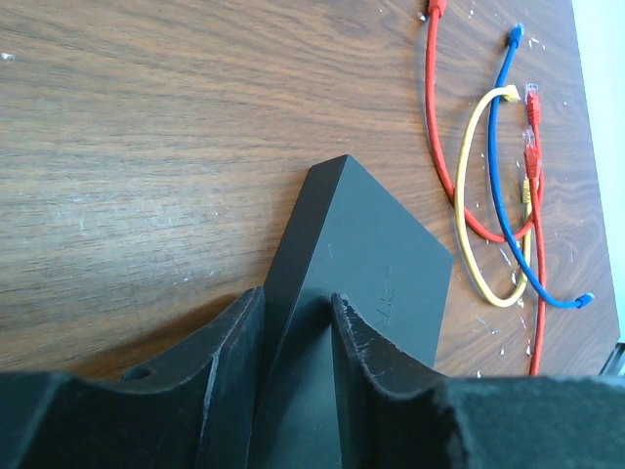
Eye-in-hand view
1. Could you estimate how far the spot at pixel (457, 195) is from the camera (centimetres)? Answer in a sentence.
Its depth is about 26.6 centimeters.
2. From the camera's point of view, is the spot at pixel (340, 45) or the spot at pixel (504, 184) farther away? Answer in a sentence.
I think the spot at pixel (504, 184).
3. From the camera, how far is the spot at pixel (87, 295) (centimetres)? Tell me briefly.
11.6 centimeters, roughly.
4. Tell me if the spot at pixel (252, 434) is beyond 7 centimeters from the camera.
Yes.
5. depth of the spot at pixel (437, 142)
Report lengths in centimetres. Tell me briefly.
Depth: 26.0 centimeters.
6. Say the depth of the spot at pixel (566, 346). Report lengths in centimetres. Tell me briefly.
Depth: 43.3 centimeters.
